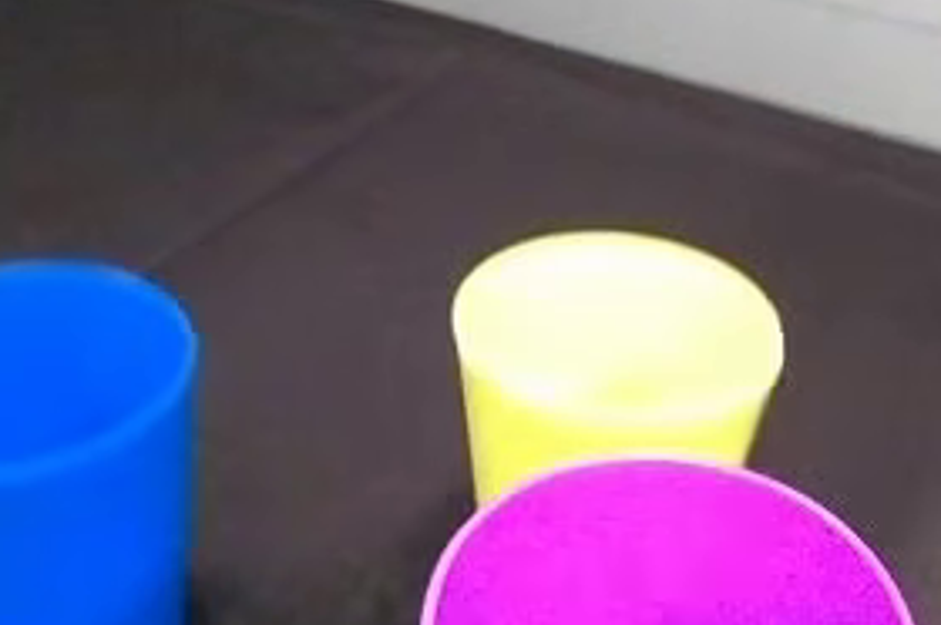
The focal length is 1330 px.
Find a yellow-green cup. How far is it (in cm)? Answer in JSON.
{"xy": [603, 344], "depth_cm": 28.9}
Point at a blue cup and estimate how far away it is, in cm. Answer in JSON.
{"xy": [5, 411], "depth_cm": 27.0}
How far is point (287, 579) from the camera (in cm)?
30.9
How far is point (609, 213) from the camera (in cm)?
46.8
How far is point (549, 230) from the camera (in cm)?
45.4
